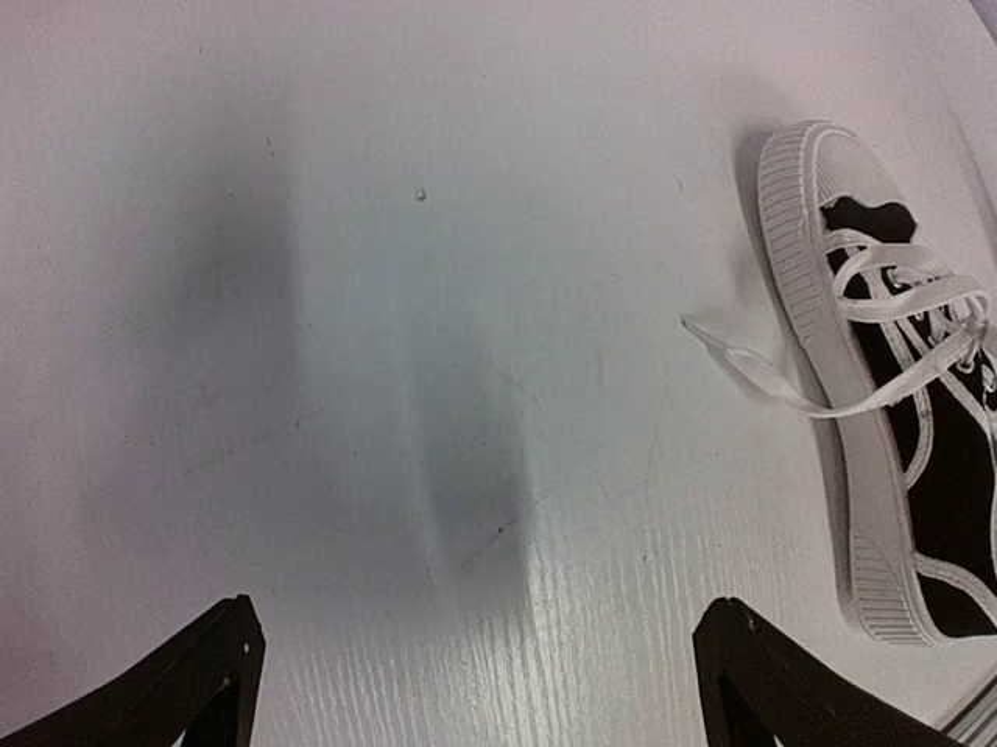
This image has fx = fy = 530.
Measured along the approach axis, the fingertips are short of the white sole at (888,603) by 0.041 m.
To bring the tool in line with the shoe at (891,327), nudge it right.
To be in line with the white sole at (888,603), the fingertips should slide 0.168 m to the right.
To face the shoe at (891,327) head-on, the arm should shift in its camera frame up.
The vertical component of the white sole at (888,603)'s offset from the gripper axis, in the wrist image, is 0.073 m down.
